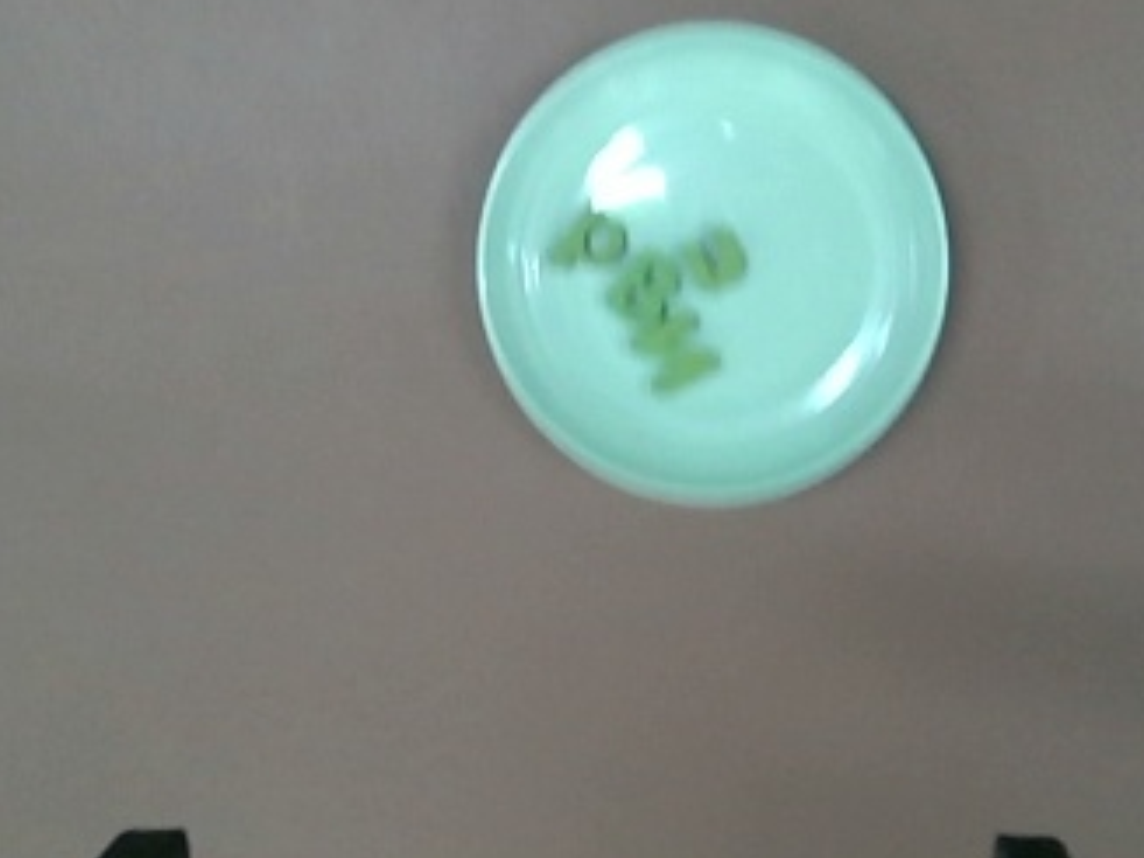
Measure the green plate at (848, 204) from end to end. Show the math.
Real size: about 20.5 cm
Edge pixels: (713, 22), (713, 506)
Apparent size = 506 - 22 = 484 px
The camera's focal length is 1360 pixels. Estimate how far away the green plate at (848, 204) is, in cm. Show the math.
Distance = focal length * real size / apparent size = 1360 * 20.5 / 484 = 57.6 cm
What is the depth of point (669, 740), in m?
0.630
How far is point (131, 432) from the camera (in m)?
0.625
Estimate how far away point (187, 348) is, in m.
0.618
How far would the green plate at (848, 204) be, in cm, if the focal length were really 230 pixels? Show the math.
Distance = focal length * real size / apparent size = 230 * 20.5 / 484 = 9.7 cm
